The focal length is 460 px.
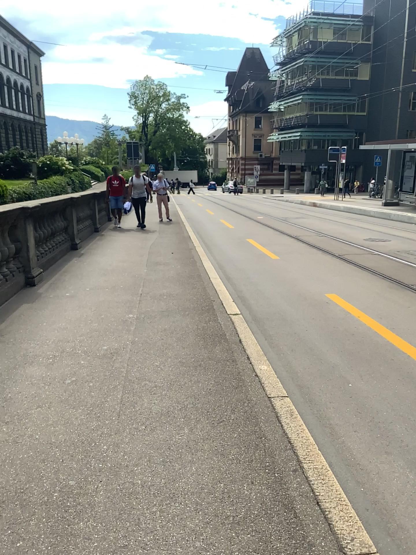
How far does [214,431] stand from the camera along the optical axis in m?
2.63

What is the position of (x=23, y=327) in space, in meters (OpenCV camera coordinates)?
(-1.68, 0.51, 4.24)

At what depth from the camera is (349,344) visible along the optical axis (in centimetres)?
417

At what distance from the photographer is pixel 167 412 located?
284 cm

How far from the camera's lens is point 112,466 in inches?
90.7

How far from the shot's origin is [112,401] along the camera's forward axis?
2.93 m

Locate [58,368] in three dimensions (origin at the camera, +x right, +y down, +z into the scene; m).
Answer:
(-1.08, 0.71, 3.36)

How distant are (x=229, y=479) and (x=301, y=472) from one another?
1.18ft

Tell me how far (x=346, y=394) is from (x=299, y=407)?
0.44 m

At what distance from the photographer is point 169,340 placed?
3.96 meters

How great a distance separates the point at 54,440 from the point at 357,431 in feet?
5.86

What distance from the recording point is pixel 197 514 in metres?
2.01

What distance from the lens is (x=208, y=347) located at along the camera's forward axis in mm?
3855

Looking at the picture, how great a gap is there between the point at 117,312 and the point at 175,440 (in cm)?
230

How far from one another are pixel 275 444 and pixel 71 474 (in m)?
1.06

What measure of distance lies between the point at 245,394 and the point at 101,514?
132 cm

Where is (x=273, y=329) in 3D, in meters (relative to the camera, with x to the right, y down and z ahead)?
(0.64, 0.57, 4.52)

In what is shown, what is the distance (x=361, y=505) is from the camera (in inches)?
87.5
